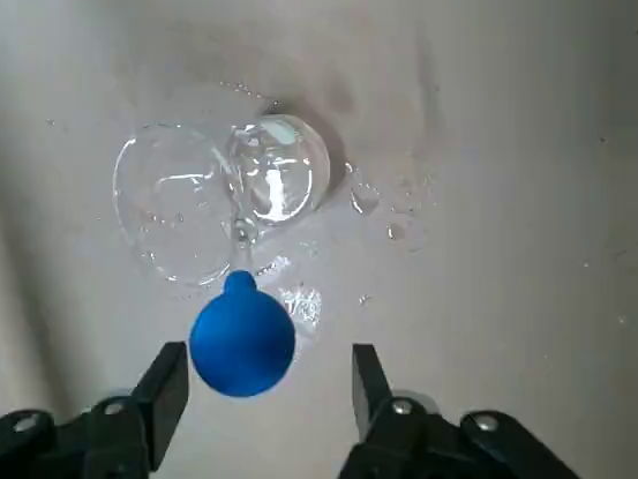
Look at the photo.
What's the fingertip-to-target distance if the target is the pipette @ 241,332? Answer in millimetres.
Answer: About 28 millimetres from the pipette @ 241,332.
